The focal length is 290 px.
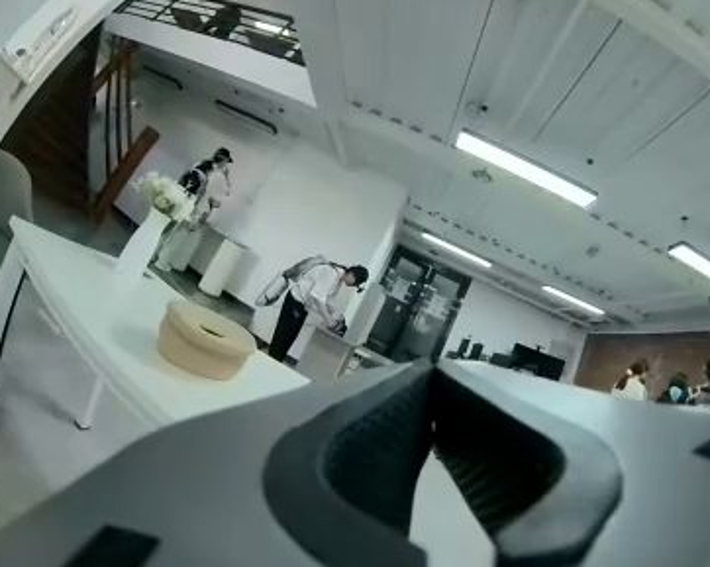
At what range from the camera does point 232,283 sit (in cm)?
381.2

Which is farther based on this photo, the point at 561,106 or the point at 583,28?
the point at 561,106

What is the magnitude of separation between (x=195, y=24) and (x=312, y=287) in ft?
14.499

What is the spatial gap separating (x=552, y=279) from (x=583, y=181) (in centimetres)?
249.2

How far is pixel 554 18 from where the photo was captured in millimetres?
947

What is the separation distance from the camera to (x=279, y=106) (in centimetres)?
358.3

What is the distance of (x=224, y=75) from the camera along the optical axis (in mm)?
3072

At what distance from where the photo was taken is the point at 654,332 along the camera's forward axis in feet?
11.093

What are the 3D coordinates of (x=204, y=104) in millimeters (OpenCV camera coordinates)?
(-2483, -2612, 4017)

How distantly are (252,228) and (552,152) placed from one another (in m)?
3.574

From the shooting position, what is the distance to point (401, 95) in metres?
2.294

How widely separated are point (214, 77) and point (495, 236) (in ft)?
14.953

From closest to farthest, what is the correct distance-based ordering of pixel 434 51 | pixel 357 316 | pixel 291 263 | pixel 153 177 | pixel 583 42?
pixel 153 177
pixel 583 42
pixel 434 51
pixel 357 316
pixel 291 263

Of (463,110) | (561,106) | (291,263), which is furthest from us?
(291,263)

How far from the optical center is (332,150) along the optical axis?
394.3 cm

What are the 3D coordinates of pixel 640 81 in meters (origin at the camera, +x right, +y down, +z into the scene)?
(1.631, -1.116, 0.941)

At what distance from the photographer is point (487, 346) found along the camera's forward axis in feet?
14.235

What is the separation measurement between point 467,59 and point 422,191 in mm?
2359

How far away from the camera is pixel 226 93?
370.4cm

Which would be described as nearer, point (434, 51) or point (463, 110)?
point (434, 51)

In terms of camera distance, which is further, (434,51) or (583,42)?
(434,51)

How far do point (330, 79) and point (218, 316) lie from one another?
99.78 inches

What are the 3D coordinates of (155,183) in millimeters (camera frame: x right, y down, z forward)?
(-611, -266, 815)
